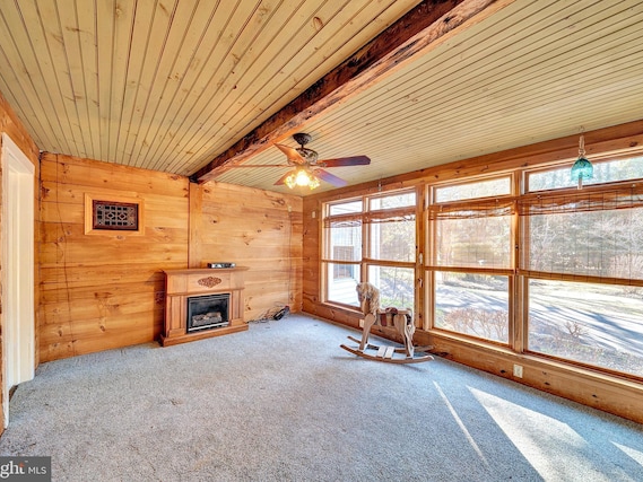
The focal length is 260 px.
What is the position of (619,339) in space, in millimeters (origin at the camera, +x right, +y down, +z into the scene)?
(2667, 876, 2180)

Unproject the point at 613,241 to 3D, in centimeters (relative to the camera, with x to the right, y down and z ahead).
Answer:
(260, 0, 218)

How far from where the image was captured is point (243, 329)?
4.30 metres

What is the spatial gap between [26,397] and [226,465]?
2165 millimetres

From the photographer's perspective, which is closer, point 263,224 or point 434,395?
point 434,395

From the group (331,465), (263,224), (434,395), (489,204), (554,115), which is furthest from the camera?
(263,224)

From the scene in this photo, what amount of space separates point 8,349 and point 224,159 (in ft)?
9.02

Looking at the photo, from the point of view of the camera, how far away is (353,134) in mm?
2516

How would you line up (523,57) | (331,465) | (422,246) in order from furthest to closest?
(422,246) → (331,465) → (523,57)

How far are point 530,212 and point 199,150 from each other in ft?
12.1

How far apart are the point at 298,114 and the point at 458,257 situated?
2.58 metres

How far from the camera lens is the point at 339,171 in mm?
3666

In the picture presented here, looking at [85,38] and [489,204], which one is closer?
[85,38]

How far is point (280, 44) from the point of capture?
4.56 feet

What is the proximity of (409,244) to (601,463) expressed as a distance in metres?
2.59

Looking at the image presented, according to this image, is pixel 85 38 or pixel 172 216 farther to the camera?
pixel 172 216

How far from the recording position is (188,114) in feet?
7.20

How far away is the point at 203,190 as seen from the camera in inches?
173

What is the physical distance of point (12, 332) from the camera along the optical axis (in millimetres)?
2690

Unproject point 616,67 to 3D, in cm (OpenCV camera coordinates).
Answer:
(172, -101, 142)

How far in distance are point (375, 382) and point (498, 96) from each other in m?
2.73

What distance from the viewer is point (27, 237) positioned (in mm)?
2819

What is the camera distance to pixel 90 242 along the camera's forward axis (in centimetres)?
354
